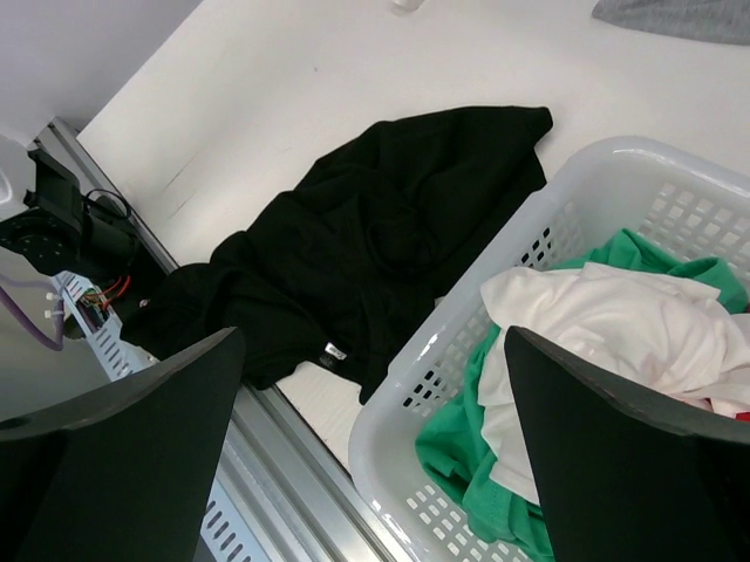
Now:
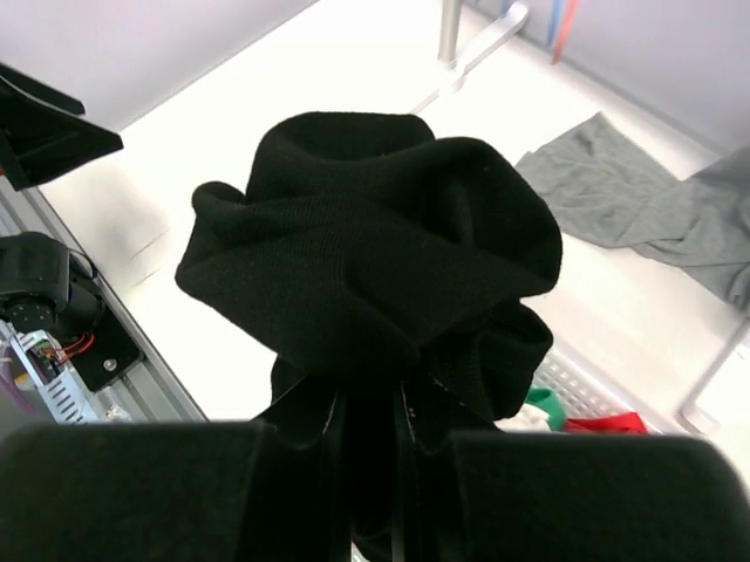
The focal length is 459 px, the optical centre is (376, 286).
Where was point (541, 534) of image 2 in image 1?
on the gripper
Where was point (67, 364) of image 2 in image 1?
[110, 310]
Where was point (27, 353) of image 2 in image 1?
[77, 303]
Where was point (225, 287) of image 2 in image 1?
moved
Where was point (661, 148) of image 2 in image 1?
out of view
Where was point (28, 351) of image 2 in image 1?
[78, 302]
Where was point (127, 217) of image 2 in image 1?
[157, 148]
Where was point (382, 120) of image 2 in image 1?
moved
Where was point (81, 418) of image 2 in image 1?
[126, 366]
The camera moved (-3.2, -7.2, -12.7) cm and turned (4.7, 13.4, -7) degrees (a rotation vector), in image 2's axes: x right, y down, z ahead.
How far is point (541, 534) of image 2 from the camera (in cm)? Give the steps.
Same point in image 1: it moves with the camera, so can't triangulate
Estimated depth ≈ 3.0 cm
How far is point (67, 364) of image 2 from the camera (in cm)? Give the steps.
Same point in image 1: (110, 310)
Lens distortion: small
Without the rotation = (110, 310) rotated by (-4.7, -13.4, 7) degrees = (-65, 310)
Disparity in x = -65 − 67 = -132 px
Pixels from centre = -65 − 376 = -441 px
Depth = (focal length × move right − pixels from centre × move ahead) ÷ disparity = (459 × (-3.2) − (-441) × (-12.7)) ÷ (-132) = (-1468.8 − 5600.7) ÷ (-132) = -7069.5 ÷ (-132) = 53.6 cm
